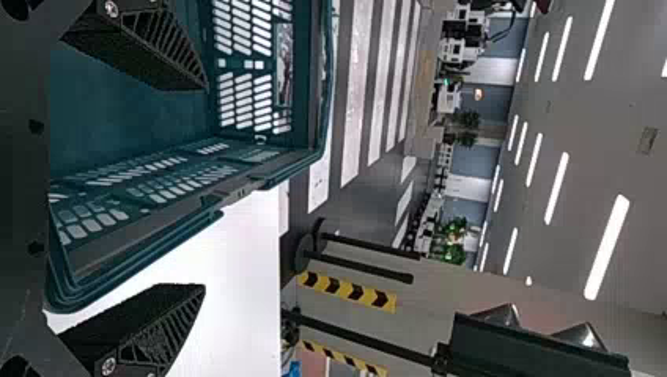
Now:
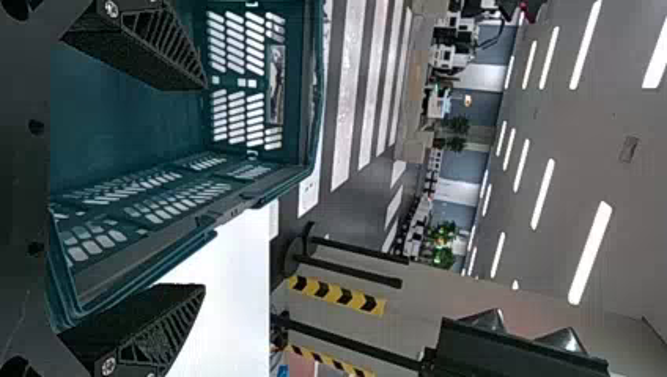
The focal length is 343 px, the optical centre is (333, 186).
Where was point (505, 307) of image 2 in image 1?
[519, 302]
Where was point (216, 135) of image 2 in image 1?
[223, 121]
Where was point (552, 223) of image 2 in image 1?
[567, 218]
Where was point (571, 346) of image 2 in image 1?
[589, 341]
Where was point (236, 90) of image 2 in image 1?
[243, 72]
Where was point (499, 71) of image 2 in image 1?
[510, 64]
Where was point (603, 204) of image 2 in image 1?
[620, 198]
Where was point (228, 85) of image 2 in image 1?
[235, 68]
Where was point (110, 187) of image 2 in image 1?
[114, 170]
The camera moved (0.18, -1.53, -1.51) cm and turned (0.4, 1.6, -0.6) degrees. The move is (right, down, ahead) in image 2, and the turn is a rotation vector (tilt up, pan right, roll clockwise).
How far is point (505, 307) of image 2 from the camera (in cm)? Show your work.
Same point in image 1: (519, 302)
Lens distortion: small
With the camera's turn undone = (519, 302) rotated by (-0.4, -1.6, 0.6) degrees = (506, 305)
Shift in y = 305 - 307 = -2 px, too small to triangulate
Estimated depth ≈ 263.6 cm
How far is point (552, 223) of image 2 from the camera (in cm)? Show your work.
Same point in image 1: (567, 218)
Lens distortion: small
With the camera's turn undone = (567, 218) rotated by (-0.4, -1.6, 0.6) degrees = (553, 222)
Shift in x = 553 - 552 = 1 px, too small to triangulate
Estimated depth ≈ 502.4 cm
